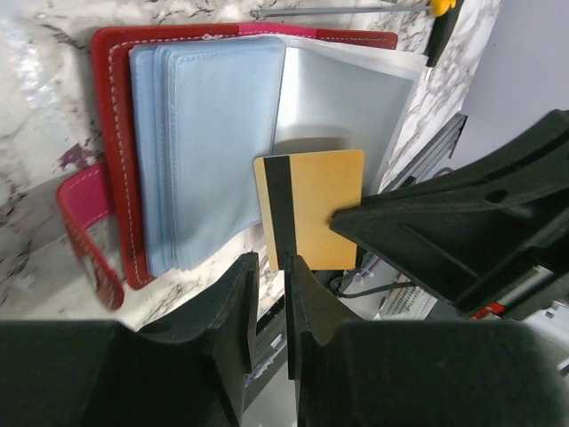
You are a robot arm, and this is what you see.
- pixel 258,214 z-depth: 20 cm.
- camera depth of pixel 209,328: 7 cm.
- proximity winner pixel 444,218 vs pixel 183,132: Pixel 183,132.
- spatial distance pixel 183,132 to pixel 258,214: 8 cm.
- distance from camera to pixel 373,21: 22 cm.
